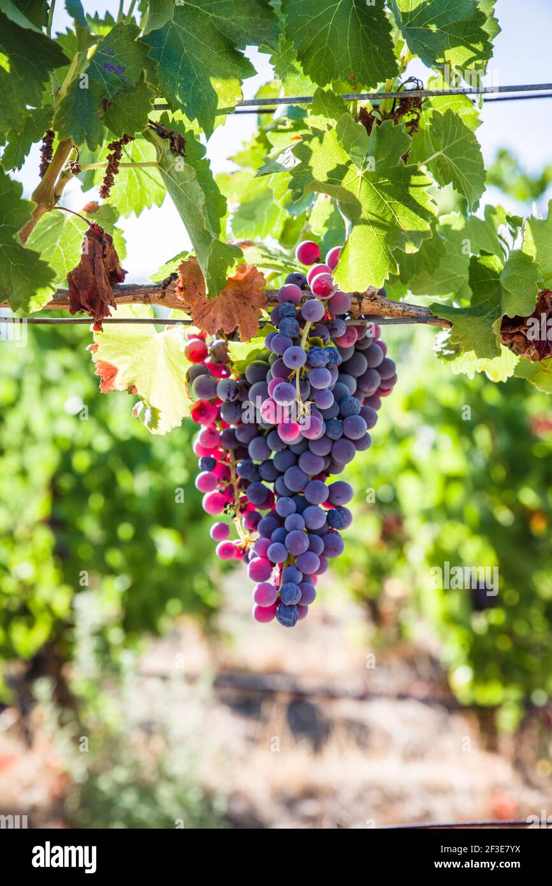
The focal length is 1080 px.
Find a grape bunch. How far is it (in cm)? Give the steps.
Pixel: (286, 435)
Opposite edges: (259, 621), (315, 243)
Size in the image = sqrt((315 - 259)^2 + (621 - 243)^2) = 382 px
Actual size: about 22.8 cm
Distance from the camera = focal length * actual size / size in the image = 1080 * 22.8 / 382 = 64.5 cm
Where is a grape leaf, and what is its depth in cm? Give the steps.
Pixel: (367, 195)
Opposite edges: (340, 117), (395, 273)
Size in the image = sqrt((395 - 340)^2 + (273 - 117)^2) = 165 px
Actual size: about 9.1 cm
Distance from the camera = focal length * actual size / size in the image = 1080 * 9.1 / 165 = 59.6 cm
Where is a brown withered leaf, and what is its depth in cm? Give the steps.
Pixel: (95, 275)
Opposite edges: (97, 329), (101, 227)
Size in the image = sqrt((101 - 97)^2 + (329 - 227)^2) = 102 px
Actual size: about 5.8 cm
Distance from the camera = focal length * actual size / size in the image = 1080 * 5.8 / 102 = 61.4 cm
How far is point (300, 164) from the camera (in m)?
0.587
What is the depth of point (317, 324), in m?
0.630
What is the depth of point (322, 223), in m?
0.719
